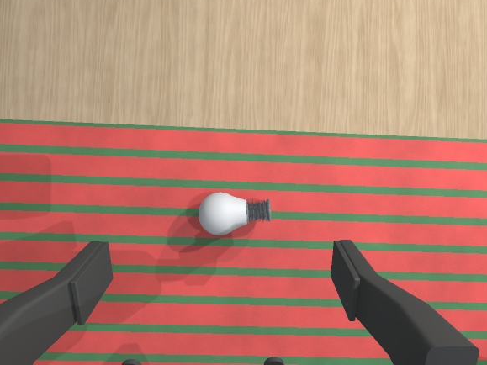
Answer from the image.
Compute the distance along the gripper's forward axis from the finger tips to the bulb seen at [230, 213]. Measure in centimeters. 7.2 centimeters
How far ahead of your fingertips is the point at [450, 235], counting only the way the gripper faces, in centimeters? 9.3 centimeters
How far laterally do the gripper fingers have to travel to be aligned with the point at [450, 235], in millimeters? 170 millimeters right
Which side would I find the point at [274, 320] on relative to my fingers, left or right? Right
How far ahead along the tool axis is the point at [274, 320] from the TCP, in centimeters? 7.2 centimeters
